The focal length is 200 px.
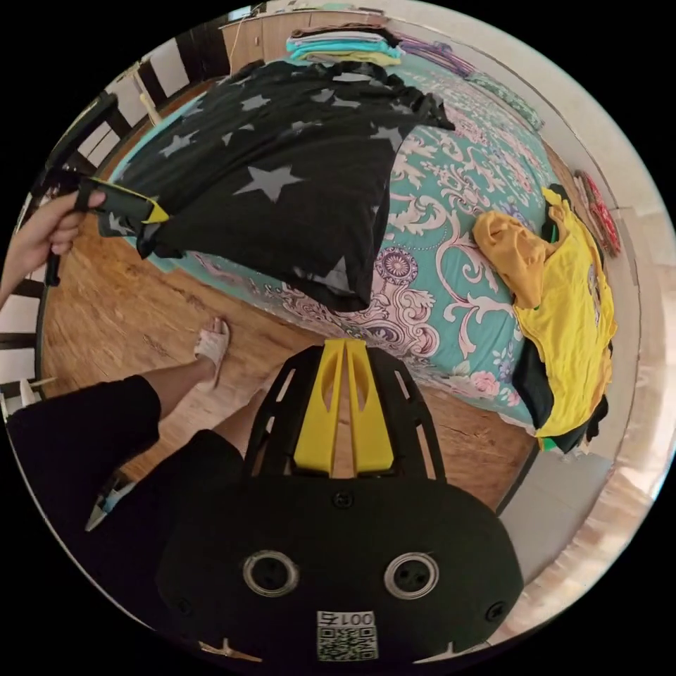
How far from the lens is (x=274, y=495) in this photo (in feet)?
0.145

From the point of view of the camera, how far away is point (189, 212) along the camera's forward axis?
0.595 ft

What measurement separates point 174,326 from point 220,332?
29.2cm

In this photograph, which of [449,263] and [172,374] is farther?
[172,374]

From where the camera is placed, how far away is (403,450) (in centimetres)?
6.1

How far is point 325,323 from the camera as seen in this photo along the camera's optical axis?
30.9cm

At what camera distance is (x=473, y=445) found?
986mm

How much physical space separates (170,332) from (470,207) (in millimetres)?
1222

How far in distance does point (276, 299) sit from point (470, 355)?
30.7cm

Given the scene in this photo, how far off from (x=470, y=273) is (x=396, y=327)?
0.159 meters

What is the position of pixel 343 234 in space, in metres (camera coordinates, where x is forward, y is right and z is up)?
(0.187, 0.003, 0.114)

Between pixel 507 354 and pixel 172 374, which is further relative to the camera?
pixel 172 374

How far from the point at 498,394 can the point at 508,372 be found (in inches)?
1.74

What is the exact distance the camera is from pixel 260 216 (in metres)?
0.191

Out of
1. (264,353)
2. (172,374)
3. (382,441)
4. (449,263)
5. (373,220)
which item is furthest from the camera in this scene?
(264,353)

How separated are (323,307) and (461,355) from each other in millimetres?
210

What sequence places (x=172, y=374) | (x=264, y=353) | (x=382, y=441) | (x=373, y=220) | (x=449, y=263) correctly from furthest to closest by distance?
(x=264, y=353), (x=172, y=374), (x=449, y=263), (x=373, y=220), (x=382, y=441)

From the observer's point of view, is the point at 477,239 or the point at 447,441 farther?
the point at 447,441

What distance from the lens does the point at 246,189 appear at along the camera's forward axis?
0.191 m

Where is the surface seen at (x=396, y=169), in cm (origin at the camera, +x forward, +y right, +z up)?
(24.9, 9.4, 29.5)

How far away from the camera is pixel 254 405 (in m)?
0.681

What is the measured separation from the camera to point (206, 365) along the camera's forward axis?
28.31 inches

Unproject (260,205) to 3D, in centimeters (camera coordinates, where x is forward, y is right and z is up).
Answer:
(19.1, -9.7, 16.6)
